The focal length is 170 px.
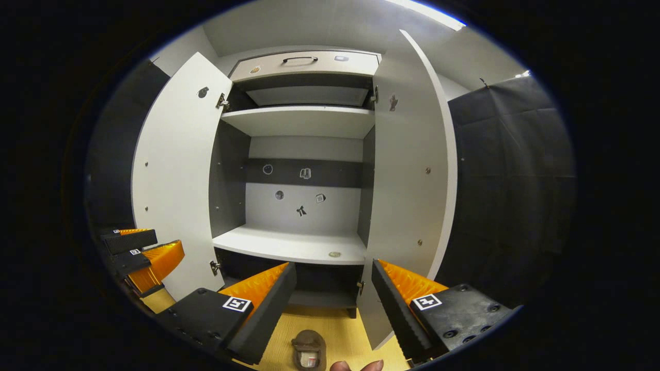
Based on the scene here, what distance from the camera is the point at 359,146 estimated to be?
26.80 inches

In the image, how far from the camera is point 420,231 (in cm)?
17.8

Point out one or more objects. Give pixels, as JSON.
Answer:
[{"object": "floor", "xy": [335, 323]}]

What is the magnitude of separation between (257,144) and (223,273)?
622 millimetres

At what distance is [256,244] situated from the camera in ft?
1.47

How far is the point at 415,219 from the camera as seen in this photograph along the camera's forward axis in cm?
19.5

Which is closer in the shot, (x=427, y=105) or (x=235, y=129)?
(x=427, y=105)

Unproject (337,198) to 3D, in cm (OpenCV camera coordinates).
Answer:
(3.1, 6.0, 67.9)

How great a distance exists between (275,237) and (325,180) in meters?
0.32

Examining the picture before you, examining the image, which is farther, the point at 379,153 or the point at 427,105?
the point at 379,153

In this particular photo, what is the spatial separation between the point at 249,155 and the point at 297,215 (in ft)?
1.23

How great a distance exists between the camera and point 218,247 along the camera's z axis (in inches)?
15.43

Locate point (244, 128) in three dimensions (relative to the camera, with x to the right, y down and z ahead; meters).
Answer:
(-0.325, -0.249, 0.532)

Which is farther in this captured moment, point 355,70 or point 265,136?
point 265,136

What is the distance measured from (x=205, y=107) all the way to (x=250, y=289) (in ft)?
1.59

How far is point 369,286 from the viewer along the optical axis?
321mm

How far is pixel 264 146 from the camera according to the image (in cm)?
67.7

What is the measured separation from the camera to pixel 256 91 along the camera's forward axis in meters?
0.51
